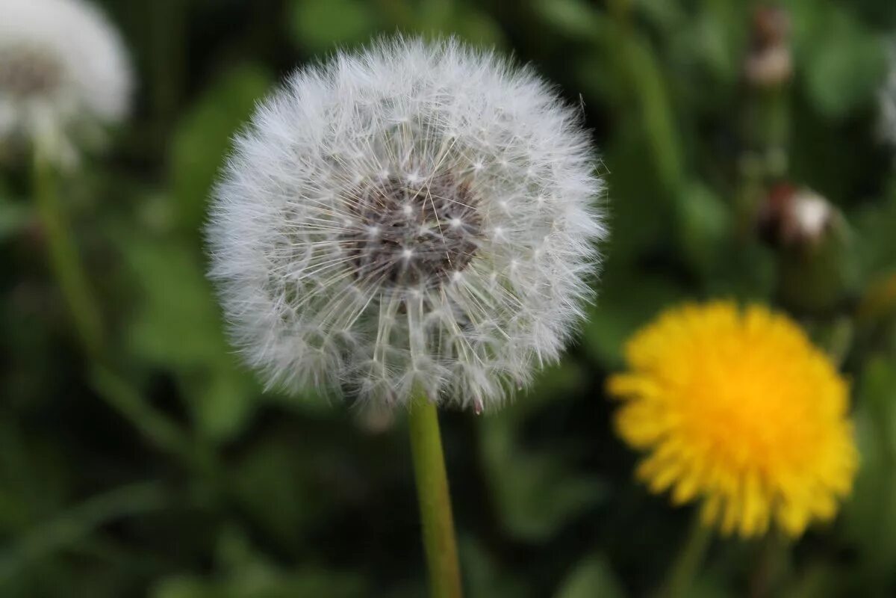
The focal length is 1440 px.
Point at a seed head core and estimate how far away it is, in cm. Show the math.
Position in the image: (411, 229)
Opposite edges: (342, 242), (480, 217)
Size in pixels = sqrt((480 - 342)^2 + (242 - 217)^2) = 140 px
Actual size: about 1.7 cm
Distance = focal length * actual size / size in pixels = 1440 * 1.7 / 140 = 17.5 cm
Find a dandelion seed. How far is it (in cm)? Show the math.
Position in the image: (407, 225)
Opposite edges: (216, 279), (592, 171)
Size in pixels = sqrt((592 - 216)^2 + (279 - 171)^2) = 391 px
Actual size: about 4.7 cm
Distance = focal length * actual size / size in pixels = 1440 * 4.7 / 391 = 17.3 cm
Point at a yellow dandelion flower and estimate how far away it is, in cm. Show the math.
Position in the image: (736, 417)
Opposite edges: (638, 333), (837, 501)
Size in pixels = sqrt((837 - 638)^2 + (501 - 333)^2) = 260 px
Actual size: about 3.8 cm
Distance = focal length * actual size / size in pixels = 1440 * 3.8 / 260 = 21.0 cm
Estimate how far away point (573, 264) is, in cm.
17.3
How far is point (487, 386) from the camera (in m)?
0.169
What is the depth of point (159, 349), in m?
0.247
